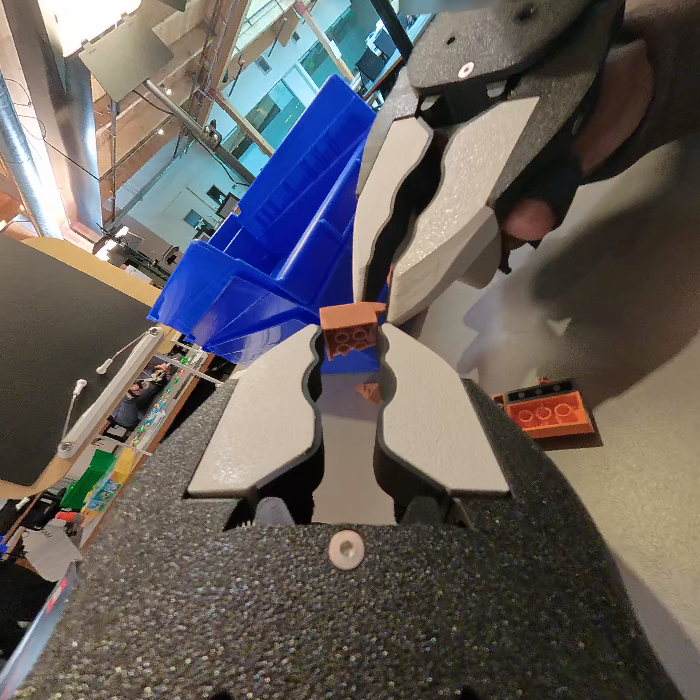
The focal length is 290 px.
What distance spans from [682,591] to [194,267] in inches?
10.99

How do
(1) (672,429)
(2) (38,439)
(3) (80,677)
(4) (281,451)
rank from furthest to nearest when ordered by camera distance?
(2) (38,439) → (1) (672,429) → (4) (281,451) → (3) (80,677)

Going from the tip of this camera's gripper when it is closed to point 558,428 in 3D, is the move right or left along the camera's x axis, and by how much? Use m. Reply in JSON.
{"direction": "right", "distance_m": 0.097}

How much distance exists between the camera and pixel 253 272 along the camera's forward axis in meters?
0.18

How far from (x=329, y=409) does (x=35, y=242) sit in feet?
1.76

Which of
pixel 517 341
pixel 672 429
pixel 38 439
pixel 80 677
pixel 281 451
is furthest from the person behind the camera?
pixel 38 439

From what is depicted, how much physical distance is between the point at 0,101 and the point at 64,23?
3.10 m

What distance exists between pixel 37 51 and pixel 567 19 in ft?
13.98

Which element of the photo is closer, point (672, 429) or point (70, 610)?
point (70, 610)

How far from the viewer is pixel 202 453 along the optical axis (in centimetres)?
7.1

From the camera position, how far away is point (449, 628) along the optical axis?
0.136 feet

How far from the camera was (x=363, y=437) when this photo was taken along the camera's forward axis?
0.802ft

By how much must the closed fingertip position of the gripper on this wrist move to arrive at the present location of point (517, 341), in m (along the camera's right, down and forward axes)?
(0.111, 0.004, 0.050)

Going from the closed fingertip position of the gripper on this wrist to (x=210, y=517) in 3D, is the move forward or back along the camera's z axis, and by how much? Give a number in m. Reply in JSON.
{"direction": "back", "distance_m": 0.086}

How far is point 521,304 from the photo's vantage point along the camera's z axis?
0.21 meters

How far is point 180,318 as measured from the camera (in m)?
0.33

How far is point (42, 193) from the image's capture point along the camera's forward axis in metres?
3.37

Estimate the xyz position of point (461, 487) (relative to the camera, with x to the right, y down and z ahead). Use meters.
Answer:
(0.024, 0.030, 0.063)

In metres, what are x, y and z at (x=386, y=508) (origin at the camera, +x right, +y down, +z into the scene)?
(0.024, 0.104, 0.193)

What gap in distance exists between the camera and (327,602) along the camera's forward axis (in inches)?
1.73

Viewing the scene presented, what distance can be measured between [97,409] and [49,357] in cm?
10.2

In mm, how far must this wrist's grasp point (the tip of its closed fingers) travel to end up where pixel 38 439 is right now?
498

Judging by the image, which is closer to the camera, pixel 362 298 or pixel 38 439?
pixel 362 298

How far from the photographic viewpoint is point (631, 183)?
0.20 m

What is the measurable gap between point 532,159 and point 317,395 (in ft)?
0.36

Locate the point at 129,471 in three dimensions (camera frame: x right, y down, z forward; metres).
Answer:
(-1.013, 0.562, 1.352)

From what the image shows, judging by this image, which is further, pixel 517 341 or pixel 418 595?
pixel 517 341
